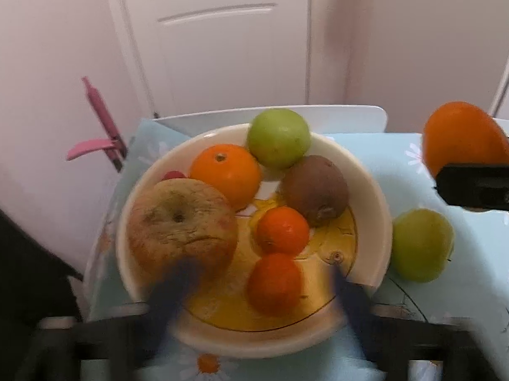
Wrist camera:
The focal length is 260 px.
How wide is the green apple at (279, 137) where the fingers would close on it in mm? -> Around 52 millimeters.
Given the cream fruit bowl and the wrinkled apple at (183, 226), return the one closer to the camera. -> The wrinkled apple.
